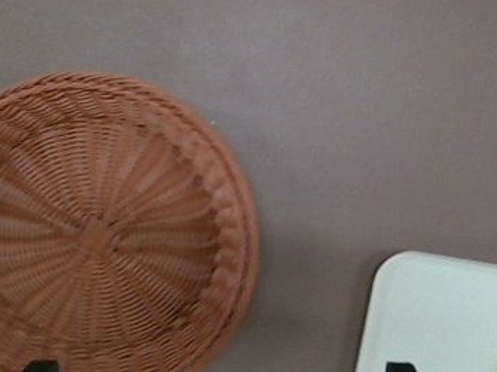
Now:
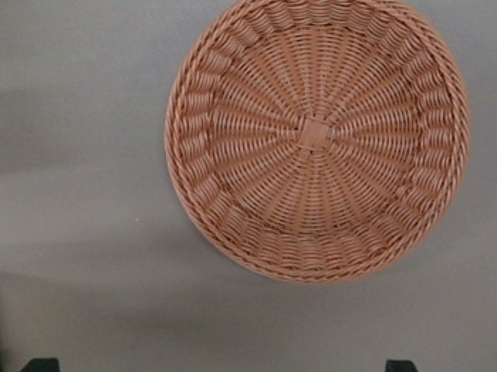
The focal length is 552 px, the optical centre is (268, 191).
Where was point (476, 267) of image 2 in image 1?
out of view
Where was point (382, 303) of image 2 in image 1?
out of view
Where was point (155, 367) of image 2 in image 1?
out of view
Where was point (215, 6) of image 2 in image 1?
[29, 70]
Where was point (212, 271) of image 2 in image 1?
out of view
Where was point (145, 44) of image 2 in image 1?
out of view
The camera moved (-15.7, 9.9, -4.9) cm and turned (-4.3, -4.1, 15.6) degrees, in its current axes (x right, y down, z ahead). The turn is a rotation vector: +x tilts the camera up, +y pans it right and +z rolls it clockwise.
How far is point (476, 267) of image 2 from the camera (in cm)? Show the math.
Same point in image 1: out of view, so can't triangulate
Estimated depth ≈ 61.4 cm
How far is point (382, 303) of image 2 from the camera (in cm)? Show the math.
Same point in image 1: out of view, so can't triangulate
Estimated depth ≈ 61.9 cm
